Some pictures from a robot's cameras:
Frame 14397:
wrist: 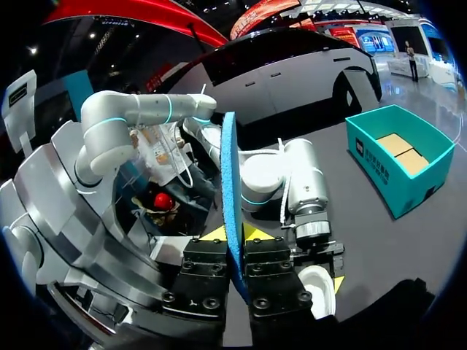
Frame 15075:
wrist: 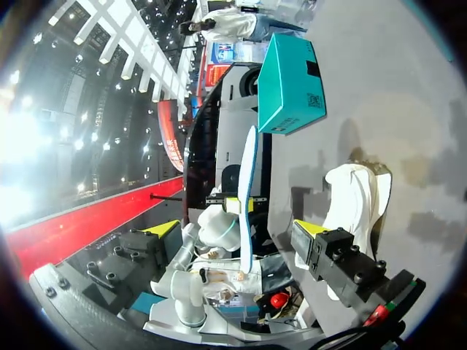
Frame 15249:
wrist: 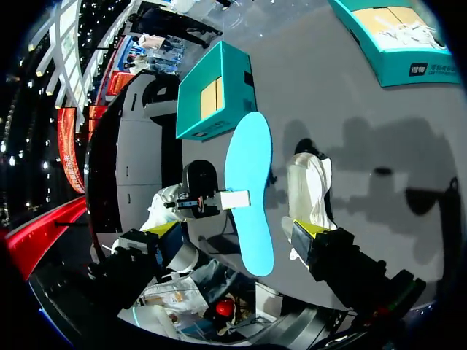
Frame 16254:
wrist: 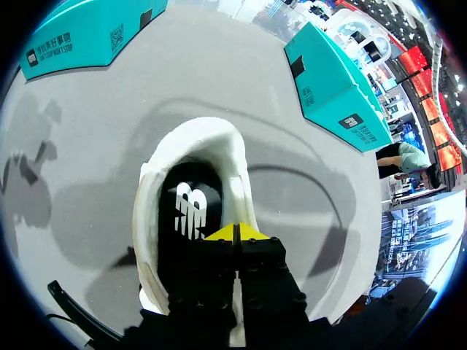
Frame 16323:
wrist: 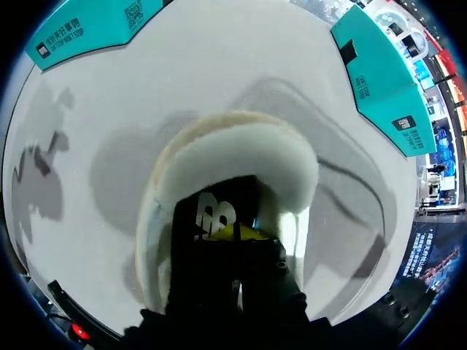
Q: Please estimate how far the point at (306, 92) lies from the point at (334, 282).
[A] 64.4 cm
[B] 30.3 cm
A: [B] 30.3 cm
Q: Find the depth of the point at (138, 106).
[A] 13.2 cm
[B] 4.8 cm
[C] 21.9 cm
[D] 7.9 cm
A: [A] 13.2 cm
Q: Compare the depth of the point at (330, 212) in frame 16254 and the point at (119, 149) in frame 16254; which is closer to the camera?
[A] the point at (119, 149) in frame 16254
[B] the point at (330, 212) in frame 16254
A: [A] the point at (119, 149) in frame 16254
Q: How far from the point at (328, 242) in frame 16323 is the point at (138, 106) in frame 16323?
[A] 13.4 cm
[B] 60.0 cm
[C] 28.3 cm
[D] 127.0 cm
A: [C] 28.3 cm
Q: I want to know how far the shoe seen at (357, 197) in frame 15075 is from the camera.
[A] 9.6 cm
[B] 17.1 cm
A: [B] 17.1 cm
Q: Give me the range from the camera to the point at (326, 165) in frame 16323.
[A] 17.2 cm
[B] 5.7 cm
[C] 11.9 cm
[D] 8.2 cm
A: [A] 17.2 cm
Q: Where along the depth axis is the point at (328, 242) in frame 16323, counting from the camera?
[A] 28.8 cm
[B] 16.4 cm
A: [B] 16.4 cm
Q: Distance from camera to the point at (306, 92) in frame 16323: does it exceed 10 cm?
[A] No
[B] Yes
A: [B] Yes
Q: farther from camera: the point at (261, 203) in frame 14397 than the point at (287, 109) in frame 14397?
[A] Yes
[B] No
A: [B] No
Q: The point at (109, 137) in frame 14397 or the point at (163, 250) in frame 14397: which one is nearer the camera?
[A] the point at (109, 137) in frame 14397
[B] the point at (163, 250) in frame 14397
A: [A] the point at (109, 137) in frame 14397
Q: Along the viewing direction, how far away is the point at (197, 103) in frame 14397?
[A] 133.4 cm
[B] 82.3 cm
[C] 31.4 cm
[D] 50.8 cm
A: [D] 50.8 cm
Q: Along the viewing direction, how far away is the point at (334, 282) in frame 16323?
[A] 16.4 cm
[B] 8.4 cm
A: [A] 16.4 cm
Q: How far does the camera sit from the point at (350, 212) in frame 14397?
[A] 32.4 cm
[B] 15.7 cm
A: [A] 32.4 cm
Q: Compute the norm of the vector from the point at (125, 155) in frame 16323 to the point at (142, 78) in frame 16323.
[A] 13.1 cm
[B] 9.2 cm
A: [B] 9.2 cm
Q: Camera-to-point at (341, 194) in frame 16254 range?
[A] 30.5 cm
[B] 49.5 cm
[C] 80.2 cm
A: [A] 30.5 cm
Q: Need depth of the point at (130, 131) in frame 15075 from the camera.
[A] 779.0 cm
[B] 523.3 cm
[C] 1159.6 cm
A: [B] 523.3 cm
